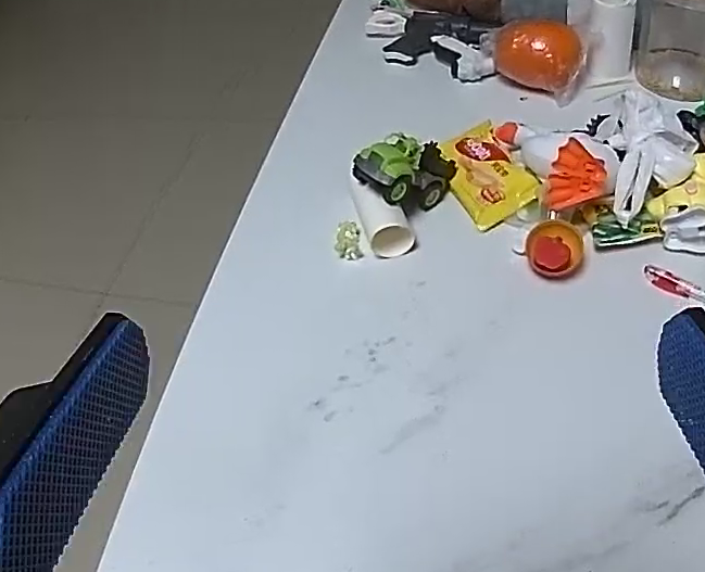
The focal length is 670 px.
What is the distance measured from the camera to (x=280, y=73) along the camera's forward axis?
7.464 ft

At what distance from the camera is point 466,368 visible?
1.657ft

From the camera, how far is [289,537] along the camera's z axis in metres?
0.423

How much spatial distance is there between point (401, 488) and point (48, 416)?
377 mm

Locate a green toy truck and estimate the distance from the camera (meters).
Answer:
[400,175], 0.572 meters

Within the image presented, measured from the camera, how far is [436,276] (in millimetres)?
574

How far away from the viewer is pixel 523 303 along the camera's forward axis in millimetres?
540

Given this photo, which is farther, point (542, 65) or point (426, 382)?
point (542, 65)

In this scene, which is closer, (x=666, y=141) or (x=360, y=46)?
(x=666, y=141)

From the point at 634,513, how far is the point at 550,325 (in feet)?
0.579

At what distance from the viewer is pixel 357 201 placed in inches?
24.03

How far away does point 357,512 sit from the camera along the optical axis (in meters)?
0.433

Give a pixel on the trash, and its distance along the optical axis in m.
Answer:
(577, 186), 0.549 m

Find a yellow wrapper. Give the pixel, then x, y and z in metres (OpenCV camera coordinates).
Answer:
(490, 175), at (0.131, -0.104, 0.618)

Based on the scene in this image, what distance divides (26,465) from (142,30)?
2.954 meters

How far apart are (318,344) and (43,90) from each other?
236.4 centimetres

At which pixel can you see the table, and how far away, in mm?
(511, 522), 414 mm

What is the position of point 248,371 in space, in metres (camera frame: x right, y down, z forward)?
(-0.082, 0.069, 0.524)

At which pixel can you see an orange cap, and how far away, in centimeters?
(557, 250), 54.2 centimeters

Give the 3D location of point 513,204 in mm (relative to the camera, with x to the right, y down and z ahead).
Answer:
(148, -73, 600)

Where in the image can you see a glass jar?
(684,33)

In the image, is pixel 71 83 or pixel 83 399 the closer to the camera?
pixel 83 399

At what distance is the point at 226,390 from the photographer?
20.14 inches
